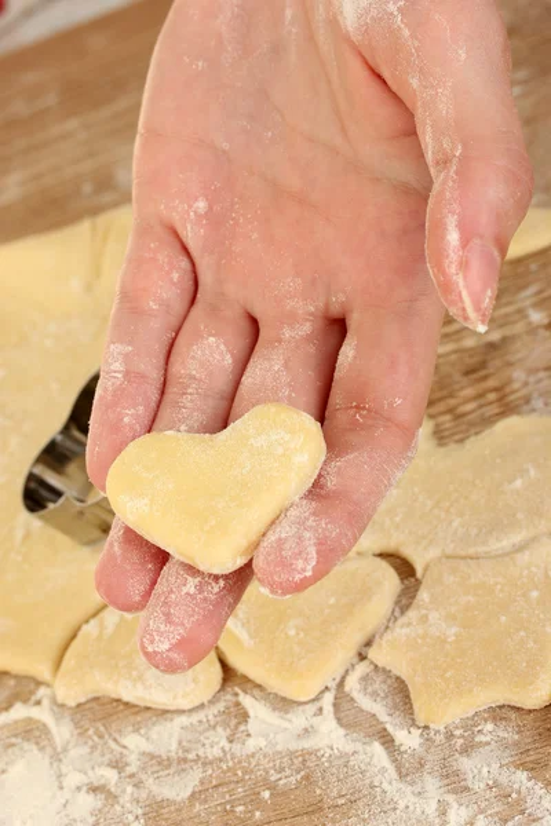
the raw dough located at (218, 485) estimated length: 0.044 metres
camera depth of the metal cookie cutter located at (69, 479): 0.376 metres
